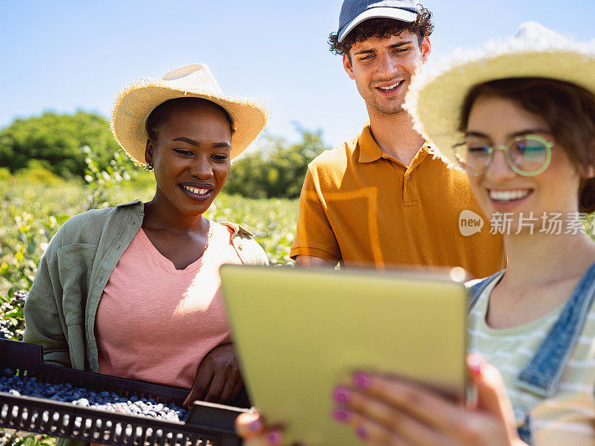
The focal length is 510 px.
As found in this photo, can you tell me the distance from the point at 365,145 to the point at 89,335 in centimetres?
178

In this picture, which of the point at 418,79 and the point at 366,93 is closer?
the point at 418,79

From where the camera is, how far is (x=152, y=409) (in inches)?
73.6

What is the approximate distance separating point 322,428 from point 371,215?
6.12 feet

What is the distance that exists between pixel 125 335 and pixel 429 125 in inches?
62.6

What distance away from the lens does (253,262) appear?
2629mm

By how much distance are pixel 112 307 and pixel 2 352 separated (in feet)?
1.48

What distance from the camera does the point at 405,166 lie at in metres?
2.87

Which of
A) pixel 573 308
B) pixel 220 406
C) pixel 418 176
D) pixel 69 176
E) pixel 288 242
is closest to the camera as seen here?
pixel 573 308

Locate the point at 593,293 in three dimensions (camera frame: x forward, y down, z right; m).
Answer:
(1.26, 0.17, 0.74)

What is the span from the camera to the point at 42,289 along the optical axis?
2449 millimetres

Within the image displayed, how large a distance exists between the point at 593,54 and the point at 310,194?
183 centimetres

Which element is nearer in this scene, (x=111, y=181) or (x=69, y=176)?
(x=111, y=181)

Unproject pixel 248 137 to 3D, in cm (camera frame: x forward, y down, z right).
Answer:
(301, -50, -29)

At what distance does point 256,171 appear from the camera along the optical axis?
4200cm

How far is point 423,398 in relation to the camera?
0.92 metres

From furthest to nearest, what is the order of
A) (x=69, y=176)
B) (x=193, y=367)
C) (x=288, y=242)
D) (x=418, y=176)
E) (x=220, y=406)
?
(x=69, y=176), (x=288, y=242), (x=418, y=176), (x=193, y=367), (x=220, y=406)

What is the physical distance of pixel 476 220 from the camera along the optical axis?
2742 millimetres

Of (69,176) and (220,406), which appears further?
(69,176)

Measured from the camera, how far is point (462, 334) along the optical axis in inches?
34.6

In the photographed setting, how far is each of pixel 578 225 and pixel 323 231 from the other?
1.67 metres

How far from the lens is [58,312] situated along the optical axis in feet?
7.94

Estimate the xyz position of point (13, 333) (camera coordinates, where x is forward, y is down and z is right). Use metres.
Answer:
(2.98, 0.63, -1.62)
